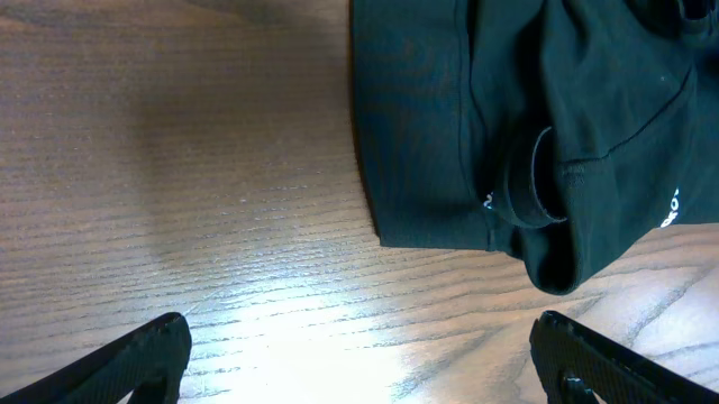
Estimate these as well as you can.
**For the longest reach from an image edge to the black fabric at pixel (537, 101), should the arm enter from the right or left edge?**
Left.

**For a grab at the centre of this view, which way would the grab be too far relative to the black fabric at pixel (537, 101), right or left?**
Left.

